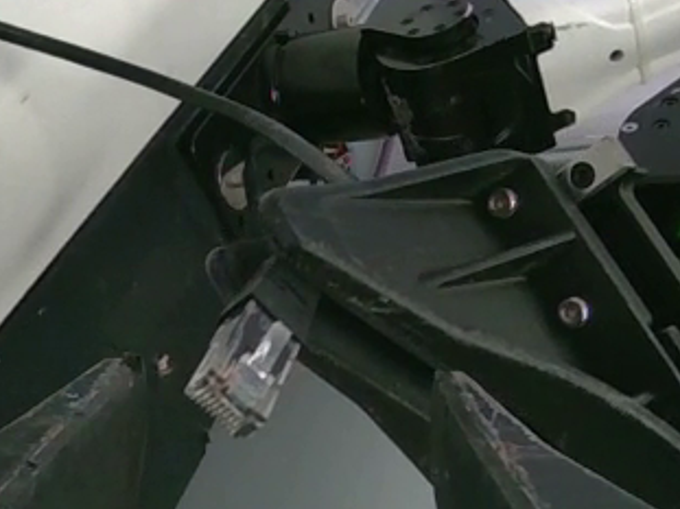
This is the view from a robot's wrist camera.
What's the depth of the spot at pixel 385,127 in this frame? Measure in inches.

19.5 in

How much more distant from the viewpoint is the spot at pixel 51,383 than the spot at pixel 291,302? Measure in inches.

8.4 in

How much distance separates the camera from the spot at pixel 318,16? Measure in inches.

22.1 in

